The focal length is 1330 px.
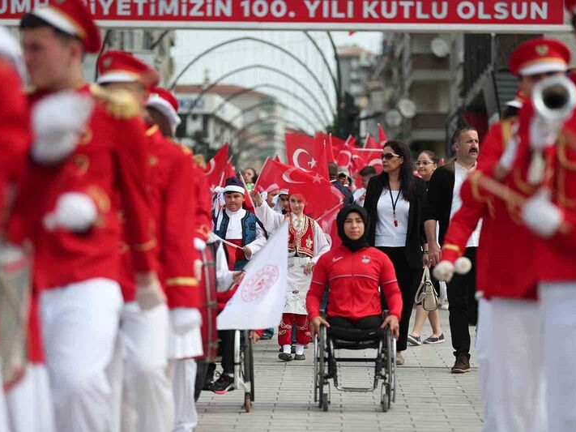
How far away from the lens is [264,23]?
14337mm

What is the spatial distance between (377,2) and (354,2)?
0.26 m

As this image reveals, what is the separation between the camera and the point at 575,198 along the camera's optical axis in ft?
17.7

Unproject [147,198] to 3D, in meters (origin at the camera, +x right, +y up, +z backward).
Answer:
(-0.61, 0.07, -5.80)

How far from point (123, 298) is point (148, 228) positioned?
0.52 meters

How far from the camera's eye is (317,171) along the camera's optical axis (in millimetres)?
15780

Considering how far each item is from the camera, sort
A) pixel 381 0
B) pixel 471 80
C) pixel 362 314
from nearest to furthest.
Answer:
pixel 362 314
pixel 381 0
pixel 471 80

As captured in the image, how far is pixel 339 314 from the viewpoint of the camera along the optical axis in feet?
32.4

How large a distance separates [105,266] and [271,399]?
512 cm

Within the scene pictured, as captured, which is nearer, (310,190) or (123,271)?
(123,271)

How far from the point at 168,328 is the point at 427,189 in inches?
246

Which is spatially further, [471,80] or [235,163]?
[235,163]

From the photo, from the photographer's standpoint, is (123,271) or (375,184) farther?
(375,184)

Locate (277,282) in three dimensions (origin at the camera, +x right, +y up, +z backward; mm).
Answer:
(-77, -485, -9719)

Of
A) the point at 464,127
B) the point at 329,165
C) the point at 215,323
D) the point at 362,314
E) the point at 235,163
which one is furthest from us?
the point at 235,163

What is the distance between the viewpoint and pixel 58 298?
5355 millimetres

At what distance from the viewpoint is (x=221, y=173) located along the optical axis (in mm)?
15120

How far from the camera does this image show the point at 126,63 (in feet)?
21.9

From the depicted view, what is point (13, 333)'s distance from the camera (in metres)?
4.68

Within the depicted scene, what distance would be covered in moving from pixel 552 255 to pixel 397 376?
639cm

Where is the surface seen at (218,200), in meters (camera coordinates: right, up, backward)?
(-0.79, 0.18, -15.18)

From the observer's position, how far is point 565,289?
543cm

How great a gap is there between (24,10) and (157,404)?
8.53 metres
